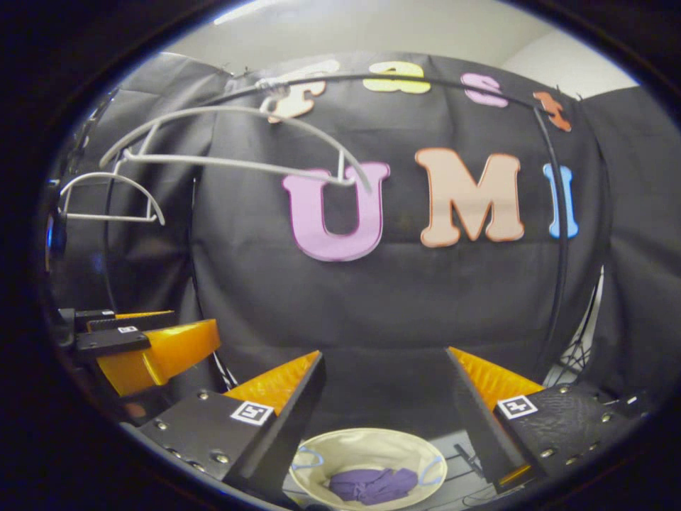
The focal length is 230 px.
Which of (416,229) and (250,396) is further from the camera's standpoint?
(416,229)

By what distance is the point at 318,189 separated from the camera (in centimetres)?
63.9

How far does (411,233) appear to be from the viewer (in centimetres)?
60.3

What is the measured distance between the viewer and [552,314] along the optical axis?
266mm

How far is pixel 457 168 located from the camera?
525 millimetres

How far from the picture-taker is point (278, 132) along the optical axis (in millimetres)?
623

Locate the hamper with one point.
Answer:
(343, 444)

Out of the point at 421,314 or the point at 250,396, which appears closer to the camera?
the point at 250,396

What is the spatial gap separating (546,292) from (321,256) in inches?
30.56

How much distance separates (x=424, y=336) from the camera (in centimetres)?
61.0

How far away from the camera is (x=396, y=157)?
0.570m

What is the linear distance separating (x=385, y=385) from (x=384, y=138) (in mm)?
885

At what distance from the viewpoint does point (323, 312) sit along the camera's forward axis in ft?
2.177

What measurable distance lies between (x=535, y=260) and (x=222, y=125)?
1213 mm

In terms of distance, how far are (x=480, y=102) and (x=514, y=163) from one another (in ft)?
1.057

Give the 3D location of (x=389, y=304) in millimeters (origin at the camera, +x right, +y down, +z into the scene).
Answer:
(140, 163, 630)

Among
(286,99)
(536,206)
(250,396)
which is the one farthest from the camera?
(286,99)

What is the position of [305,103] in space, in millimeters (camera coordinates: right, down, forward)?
(-150, -584, 608)
